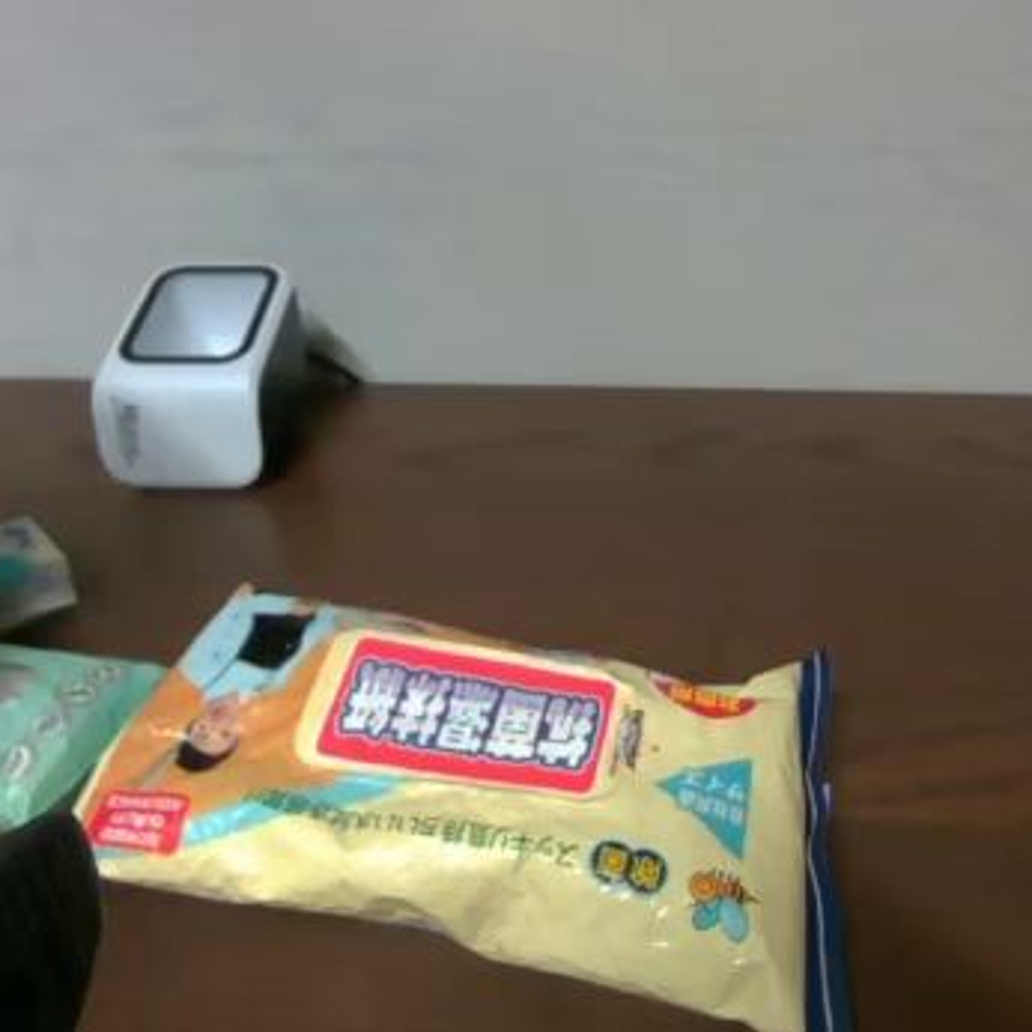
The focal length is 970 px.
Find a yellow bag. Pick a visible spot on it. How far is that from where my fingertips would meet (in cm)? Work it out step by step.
Where the fingertips would meet: at (562, 888), depth ≈ 9.5 cm
Yellow bag: at (377, 765), depth ≈ 27.3 cm
Ahead = object depth − fingertip depth = 27.3 − 9.5 = 17.8 cm
Right of the fingertips ≈ -5.2 cm
Down from the fingertips ≈ 3.1 cm
Distance = √(ahead² + right² + down²) = √(17.8² + (-5.2)² + 3.1²) = 18.8 cm
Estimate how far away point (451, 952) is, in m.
0.273
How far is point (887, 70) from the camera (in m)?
0.507
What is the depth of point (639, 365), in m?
0.603
